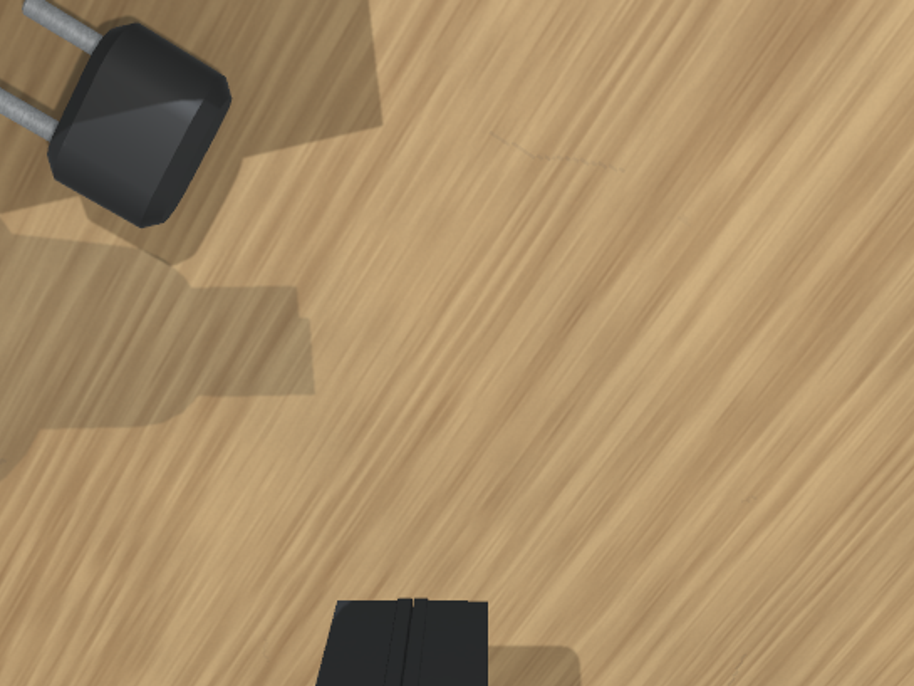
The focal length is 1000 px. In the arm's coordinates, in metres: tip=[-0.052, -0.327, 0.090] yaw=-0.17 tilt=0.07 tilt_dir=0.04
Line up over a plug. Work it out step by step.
Plug: pixel (126, 118)
Where the gripper would land: (418, 375)
Offset right in the picture ≈ -0.053 m
Offset up in the picture ≈ 0.059 m
Picture right, in the arm's axes = (cos(yaw), sin(yaw)) = (cos(-0.17), sin(-0.17)) = (0.986, -0.169)
Picture up, in the arm's axes = (-sin(yaw), cos(yaw)) = (0.169, 0.986)
Move = offset right · picture right + offset up · picture up = -0.053 · (0.986, -0.169) + 0.059 · (0.169, 0.986) = (-0.042, 0.067) m
New position = tip + move = (-0.052, -0.327) + (-0.042, 0.067) = (-0.094, -0.260) m
Distance to move = √((-0.042)² + 0.067²) = 0.079 m
Lined up before moving (within 0.02 m)? 0.079 ≥ 0.02, so no
